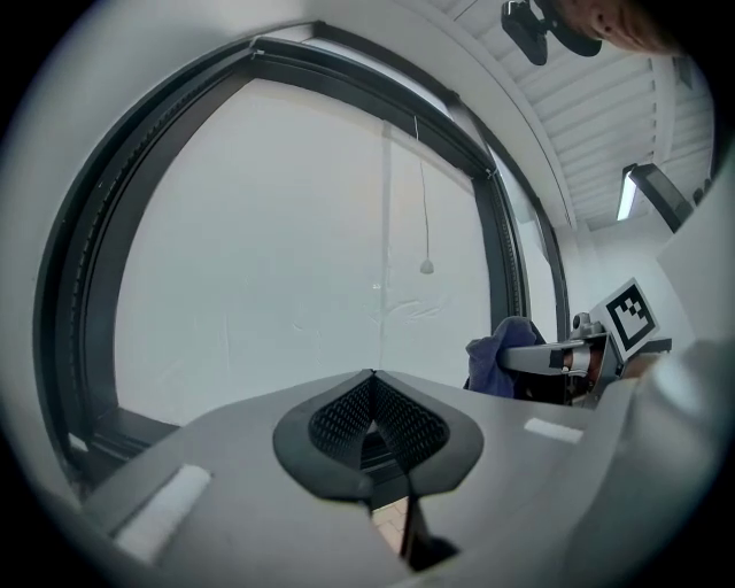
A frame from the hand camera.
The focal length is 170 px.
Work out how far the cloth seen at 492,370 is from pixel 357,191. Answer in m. 0.349 m
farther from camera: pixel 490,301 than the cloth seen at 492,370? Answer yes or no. yes
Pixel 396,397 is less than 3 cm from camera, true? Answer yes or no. no
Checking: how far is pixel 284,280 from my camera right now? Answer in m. 0.219 m
